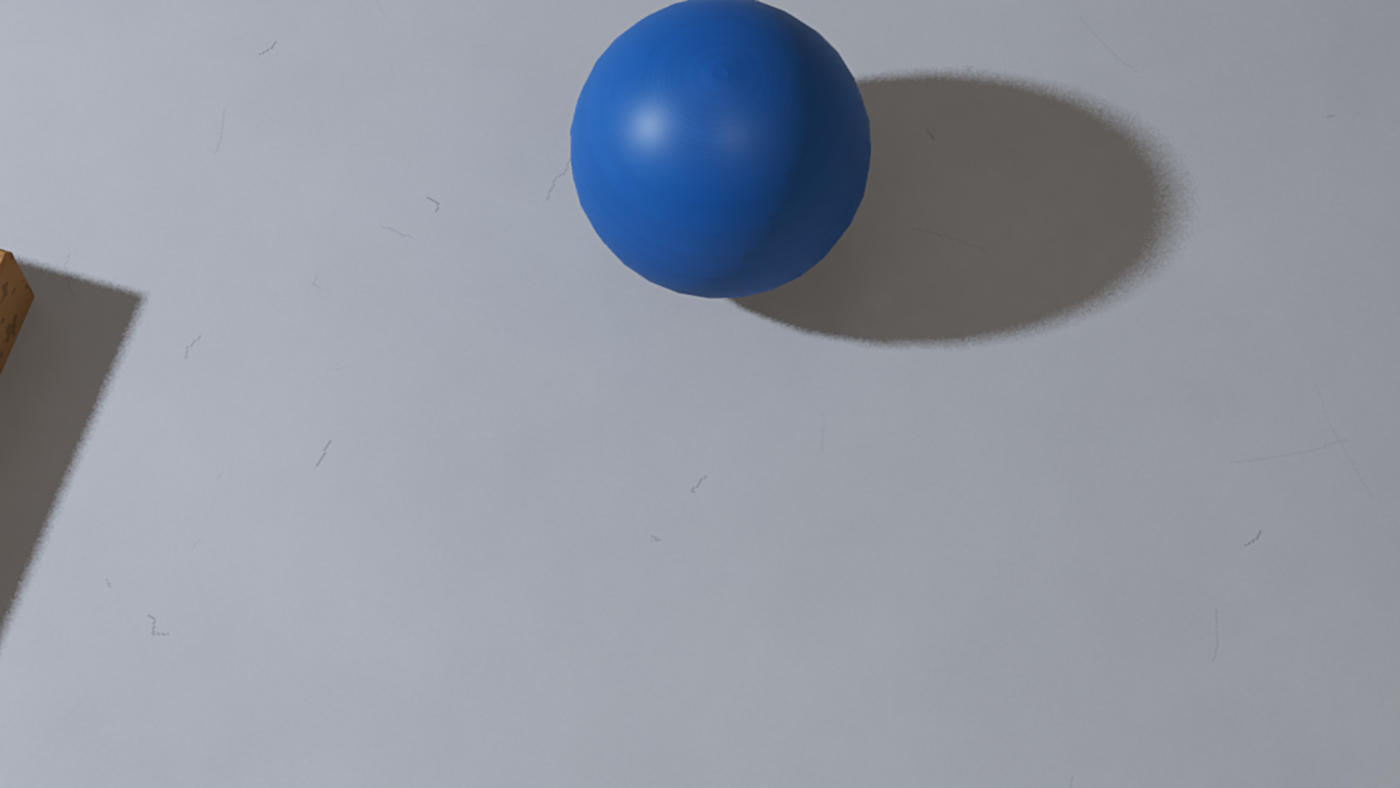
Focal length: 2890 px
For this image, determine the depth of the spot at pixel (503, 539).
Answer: ~54.4 centimeters
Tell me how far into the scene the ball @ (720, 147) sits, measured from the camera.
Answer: ~51.6 centimeters
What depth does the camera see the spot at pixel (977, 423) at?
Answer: ~55.2 centimeters
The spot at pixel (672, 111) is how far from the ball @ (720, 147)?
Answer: ~1.1 centimeters
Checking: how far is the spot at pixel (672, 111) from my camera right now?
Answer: ~51.7 centimeters
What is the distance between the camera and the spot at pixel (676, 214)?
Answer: ~52.1 centimeters
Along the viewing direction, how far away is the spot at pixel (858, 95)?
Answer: ~53.6 centimeters
